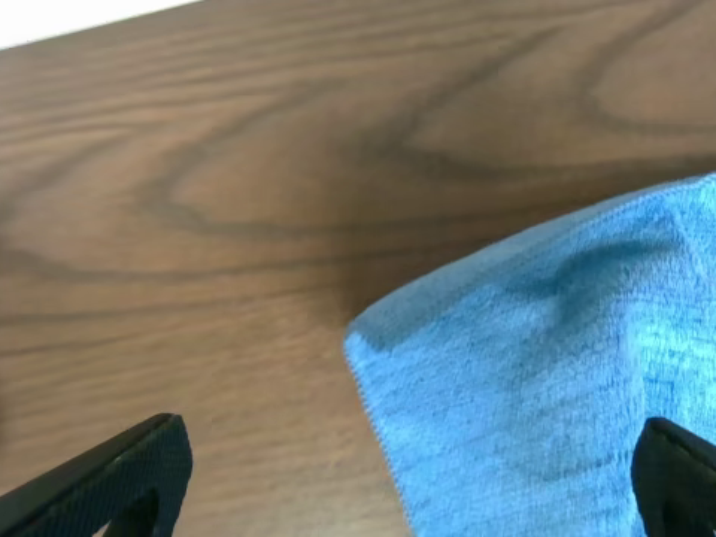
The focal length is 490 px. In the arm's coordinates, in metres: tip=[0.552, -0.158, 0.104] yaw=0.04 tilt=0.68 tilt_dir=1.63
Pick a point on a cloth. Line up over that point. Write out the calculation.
Cloth: at (679, 305)
Spot straight below the gripper: (408, 410)
Error right in the picture ~ 0.108 m
Error up in the picture ~ 0.042 m
Picture right, in the arm's axes = (cos(yaw), sin(yaw)) = (cos(0.04), sin(0.04)) = (0.999, 0.040)
Picture up, in the arm's axes = (-sin(yaw), cos(yaw)) = (-0.040, 0.999)
Move = error right * picture right + error up * picture up = 0.108 * (0.999, 0.040) + 0.042 * (-0.040, 0.999) = (0.106, 0.046) m
Target = tip + move = (0.552, -0.158) + (0.106, 0.046) = (0.658, -0.112) m
Length of the move = sqrt(0.106**2 + 0.046**2) = 0.116 m
Lined up before moving (within 0.02 m)? 0.116 >= 0.02, so no
